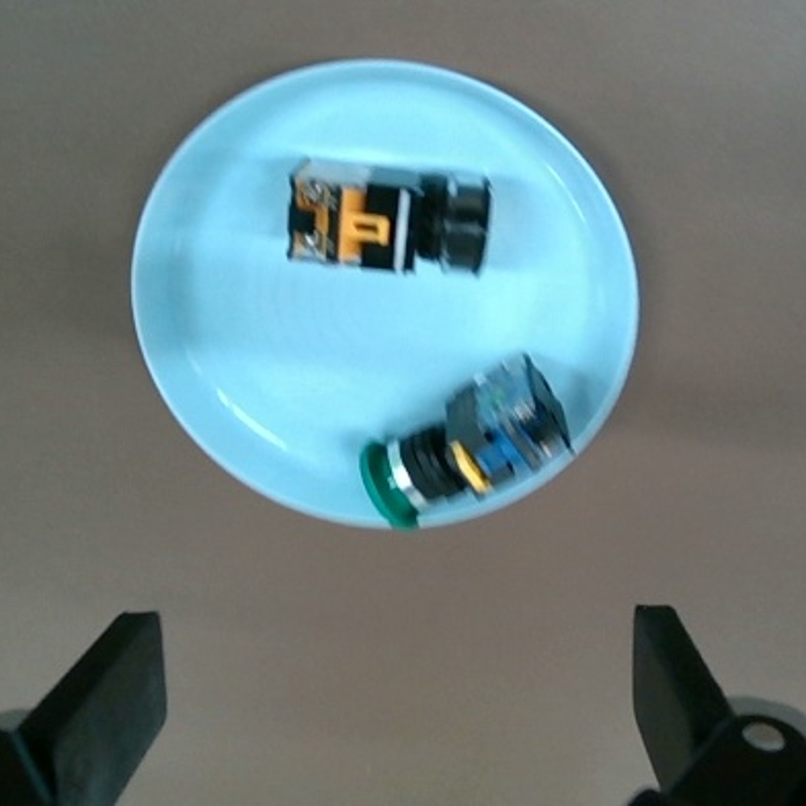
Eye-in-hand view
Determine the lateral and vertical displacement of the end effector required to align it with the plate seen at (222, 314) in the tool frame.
Move the gripper 7.9 cm left and 5.2 cm up.

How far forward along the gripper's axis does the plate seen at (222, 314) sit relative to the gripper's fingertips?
14.9 cm or so.

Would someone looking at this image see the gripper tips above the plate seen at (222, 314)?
No.

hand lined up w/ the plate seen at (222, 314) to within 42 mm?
No

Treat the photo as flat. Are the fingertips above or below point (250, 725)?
The fingertips appear above point (250, 725) in the photo.

